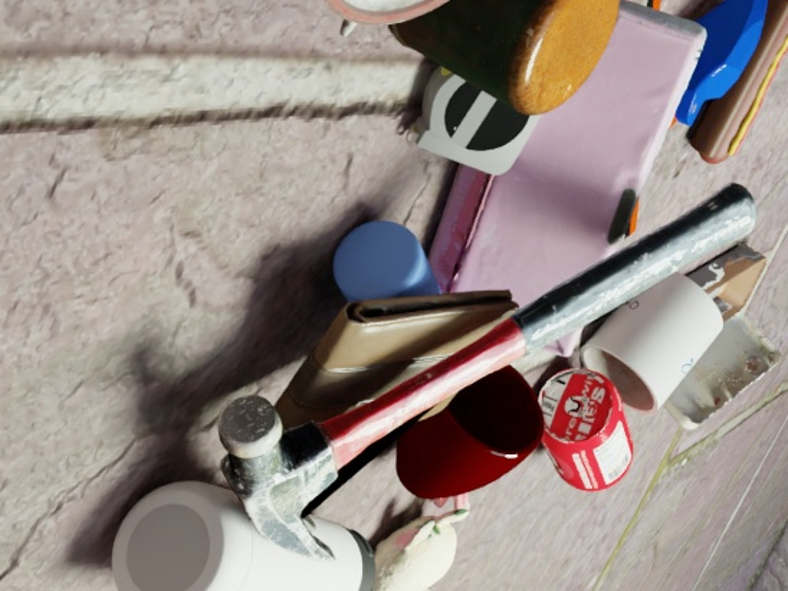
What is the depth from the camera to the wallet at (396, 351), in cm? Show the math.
Edges: (279, 414), (507, 292)
Actual span parallel to the image plane ≈ 13.9 cm
Span in pixels = √((507 − 279)² + (414 − 292)²) = 259 px
Focal length ≈ 1320 px
Distance = focal length × actual span / span in pixels = 1320 × 13.9 / 259 = 70.8 cm
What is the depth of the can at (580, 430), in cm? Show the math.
Edges: (586, 369), (586, 491)
Actual span parallel to the image plane ≈ 10.4 cm
Span in pixels = 491 − 369 = 122 px
Distance = focal length × actual span / span in pixels = 1320 × 10.4 / 122 = 112.5 cm
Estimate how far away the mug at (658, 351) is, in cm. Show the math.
Edges: (702, 286), (618, 392)
Actual span parallel to the image plane ≈ 11.9 cm
Span in pixels = √((702 − 618)² + (392 − 286)²) = 135 px
Distance = focal length × actual span / span in pixels = 1320 × 11.9 / 135 = 116.4 cm
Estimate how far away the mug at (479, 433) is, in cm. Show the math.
Edges: (404, 487), (535, 393)
Actual span parallel to the image plane ≈ 10.9 cm
Span in pixels = √((535 − 404)² + (487 − 393)²) = 161 px
Distance = focal length × actual span / span in pixels = 1320 × 10.9 / 161 = 89.4 cm
